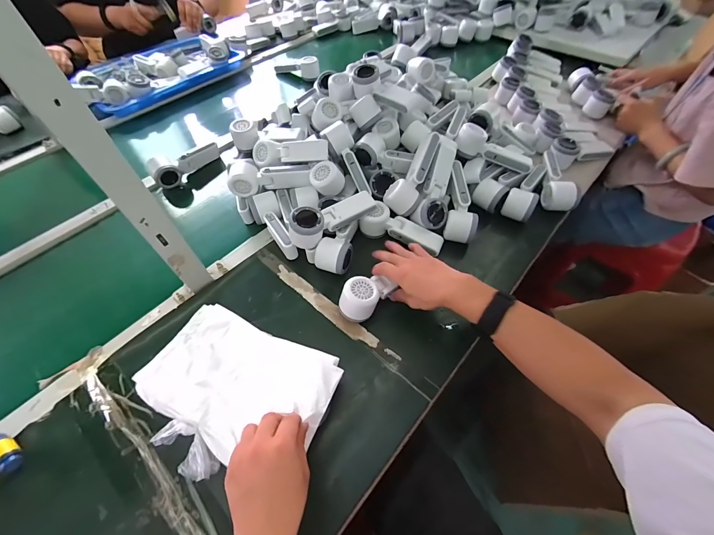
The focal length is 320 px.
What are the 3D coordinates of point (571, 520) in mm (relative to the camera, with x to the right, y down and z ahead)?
(634, 751, 947)

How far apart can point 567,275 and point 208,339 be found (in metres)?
1.329

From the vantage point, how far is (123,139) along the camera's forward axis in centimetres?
95.0

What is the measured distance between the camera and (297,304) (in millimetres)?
550

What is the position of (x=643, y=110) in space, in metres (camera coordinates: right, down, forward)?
(0.665, -0.366, 0.743)

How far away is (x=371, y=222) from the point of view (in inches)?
24.09

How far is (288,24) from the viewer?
3.927ft

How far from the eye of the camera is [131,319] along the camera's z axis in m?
0.557

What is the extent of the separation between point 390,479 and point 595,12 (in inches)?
57.87

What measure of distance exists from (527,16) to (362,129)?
865 mm

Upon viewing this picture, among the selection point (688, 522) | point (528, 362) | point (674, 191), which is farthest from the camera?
point (674, 191)

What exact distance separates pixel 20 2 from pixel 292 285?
1466 mm

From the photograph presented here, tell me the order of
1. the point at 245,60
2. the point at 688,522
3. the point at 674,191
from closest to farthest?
the point at 688,522 → the point at 674,191 → the point at 245,60

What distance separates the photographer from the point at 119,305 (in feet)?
1.880

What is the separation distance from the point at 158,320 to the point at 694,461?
2.172 feet

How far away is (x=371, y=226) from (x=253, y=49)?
3.212 feet

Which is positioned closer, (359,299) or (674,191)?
(359,299)

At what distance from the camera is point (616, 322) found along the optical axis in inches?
33.11

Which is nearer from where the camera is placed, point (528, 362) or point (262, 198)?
point (528, 362)

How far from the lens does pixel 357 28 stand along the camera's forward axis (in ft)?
4.048

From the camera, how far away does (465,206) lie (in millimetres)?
609

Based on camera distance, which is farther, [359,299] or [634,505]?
[359,299]

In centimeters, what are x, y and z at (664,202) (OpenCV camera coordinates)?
(76.5, -16.3, 79.7)
